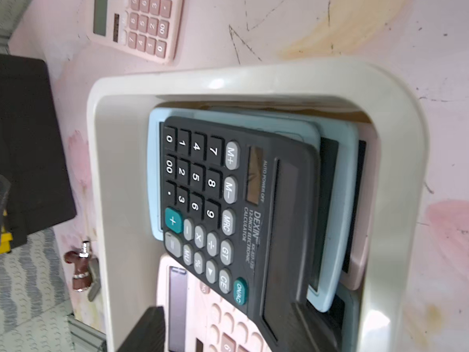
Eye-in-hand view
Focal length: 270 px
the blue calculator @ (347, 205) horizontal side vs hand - Right.
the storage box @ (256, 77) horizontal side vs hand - Right.
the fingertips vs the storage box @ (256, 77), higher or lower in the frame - Lower.
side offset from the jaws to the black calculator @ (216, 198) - Left by 0.2 inches.
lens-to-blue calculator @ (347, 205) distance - 6.2 inches.
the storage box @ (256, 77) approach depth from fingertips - 2.2 inches.
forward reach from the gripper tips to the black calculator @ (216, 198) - 3.8 inches.
